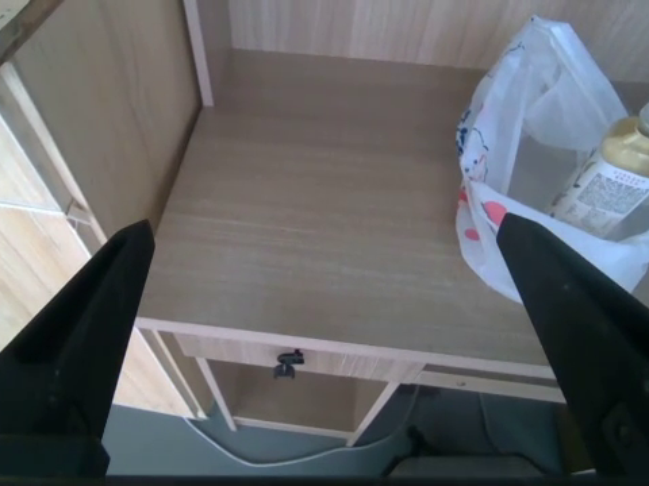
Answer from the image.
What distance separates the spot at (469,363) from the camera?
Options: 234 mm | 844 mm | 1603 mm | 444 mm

444 mm

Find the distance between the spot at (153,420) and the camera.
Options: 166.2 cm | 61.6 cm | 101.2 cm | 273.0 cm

101.2 cm

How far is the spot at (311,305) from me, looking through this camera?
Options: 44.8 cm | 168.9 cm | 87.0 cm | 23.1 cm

44.8 cm

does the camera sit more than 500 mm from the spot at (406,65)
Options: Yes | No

Yes

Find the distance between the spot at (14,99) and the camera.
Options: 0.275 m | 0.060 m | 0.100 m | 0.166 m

0.275 m

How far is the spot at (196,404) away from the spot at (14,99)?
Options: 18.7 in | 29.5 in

29.5 in

